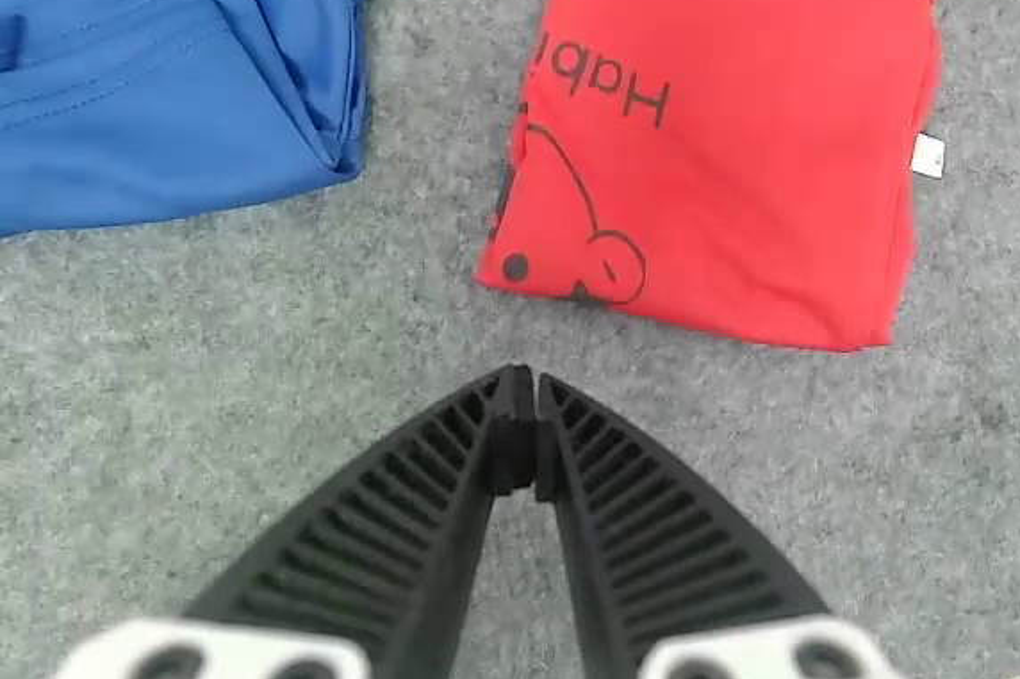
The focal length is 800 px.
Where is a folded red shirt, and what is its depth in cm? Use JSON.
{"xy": [732, 152], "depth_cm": 29.4}
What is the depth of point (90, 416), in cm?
25.9
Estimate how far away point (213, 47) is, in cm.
25.8
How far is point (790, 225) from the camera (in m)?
0.29
